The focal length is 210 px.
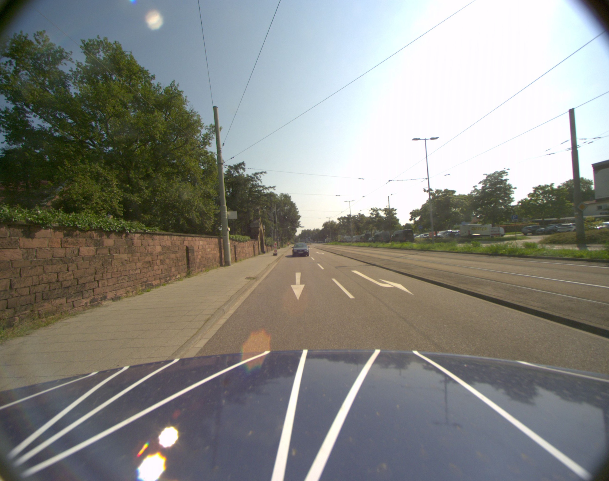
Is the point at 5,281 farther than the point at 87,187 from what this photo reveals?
No

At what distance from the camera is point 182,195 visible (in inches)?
714

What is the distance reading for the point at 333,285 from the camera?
7866mm

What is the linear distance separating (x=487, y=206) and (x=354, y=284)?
34.7 metres

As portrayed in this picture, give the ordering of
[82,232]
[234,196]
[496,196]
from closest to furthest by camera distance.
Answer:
[82,232] < [234,196] < [496,196]

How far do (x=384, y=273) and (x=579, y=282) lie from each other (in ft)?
18.9

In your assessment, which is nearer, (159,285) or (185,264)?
(159,285)

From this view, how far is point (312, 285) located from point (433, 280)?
14.3 feet

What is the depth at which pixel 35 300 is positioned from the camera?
409 cm

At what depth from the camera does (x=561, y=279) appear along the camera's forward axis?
6552mm

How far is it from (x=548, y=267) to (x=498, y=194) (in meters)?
27.6

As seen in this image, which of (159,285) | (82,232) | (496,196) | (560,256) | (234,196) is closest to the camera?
(82,232)

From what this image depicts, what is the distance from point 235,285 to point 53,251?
4577 millimetres

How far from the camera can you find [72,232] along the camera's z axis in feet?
15.5

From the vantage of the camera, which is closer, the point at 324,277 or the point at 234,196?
the point at 324,277

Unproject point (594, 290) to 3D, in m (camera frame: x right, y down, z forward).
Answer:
(7.14, 1.17, 5.29)

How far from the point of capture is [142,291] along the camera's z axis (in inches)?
270

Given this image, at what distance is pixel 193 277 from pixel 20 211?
17.0 m

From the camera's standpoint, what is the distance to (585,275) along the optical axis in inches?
266

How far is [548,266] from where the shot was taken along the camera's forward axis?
28.7 ft

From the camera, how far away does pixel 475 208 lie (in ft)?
103

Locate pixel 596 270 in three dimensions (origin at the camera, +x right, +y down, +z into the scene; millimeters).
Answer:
(10190, 952, 7491)

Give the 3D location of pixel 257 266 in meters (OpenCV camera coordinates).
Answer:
(-3.17, 1.55, 13.96)
